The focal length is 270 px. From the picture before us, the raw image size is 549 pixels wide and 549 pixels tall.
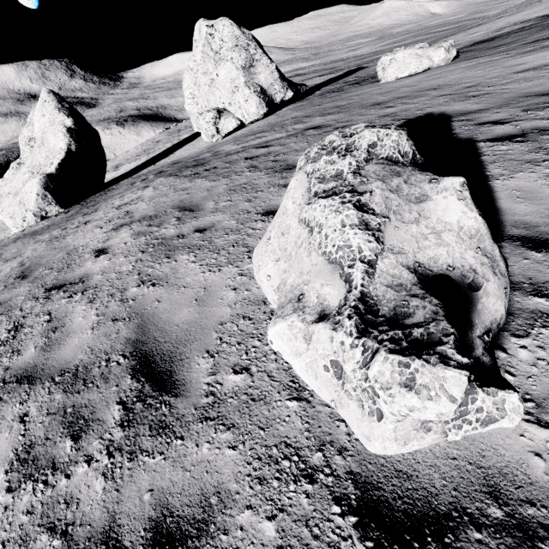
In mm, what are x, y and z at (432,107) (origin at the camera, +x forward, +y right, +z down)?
(7395, 4263, -4494)

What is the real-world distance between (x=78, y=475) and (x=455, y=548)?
2530mm

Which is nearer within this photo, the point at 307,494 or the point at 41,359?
the point at 307,494

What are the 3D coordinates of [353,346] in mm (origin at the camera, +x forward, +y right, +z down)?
(1583, 458, 413)

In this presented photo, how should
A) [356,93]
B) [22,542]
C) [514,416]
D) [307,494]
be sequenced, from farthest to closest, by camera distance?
1. [356,93]
2. [22,542]
3. [307,494]
4. [514,416]

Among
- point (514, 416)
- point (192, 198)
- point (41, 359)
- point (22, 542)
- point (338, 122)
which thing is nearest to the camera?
point (514, 416)

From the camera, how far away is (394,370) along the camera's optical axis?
139 cm

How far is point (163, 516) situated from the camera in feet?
5.81

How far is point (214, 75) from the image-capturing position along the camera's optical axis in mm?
16000

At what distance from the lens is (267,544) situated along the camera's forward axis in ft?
5.08

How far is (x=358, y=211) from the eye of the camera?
210cm

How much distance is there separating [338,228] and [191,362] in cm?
187

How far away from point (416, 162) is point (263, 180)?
396 cm

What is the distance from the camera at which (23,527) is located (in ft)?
6.32

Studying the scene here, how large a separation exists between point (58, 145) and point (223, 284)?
18.0m

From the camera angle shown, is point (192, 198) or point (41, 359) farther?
point (192, 198)

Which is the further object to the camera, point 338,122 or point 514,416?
point 338,122

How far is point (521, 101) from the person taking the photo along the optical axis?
19.6ft

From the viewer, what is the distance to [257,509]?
1.68 metres

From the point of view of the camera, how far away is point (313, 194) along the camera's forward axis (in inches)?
98.8

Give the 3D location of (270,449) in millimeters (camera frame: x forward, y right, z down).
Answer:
(1918, -27, 1220)

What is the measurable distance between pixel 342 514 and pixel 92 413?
7.43 feet

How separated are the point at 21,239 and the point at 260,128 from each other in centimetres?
1193
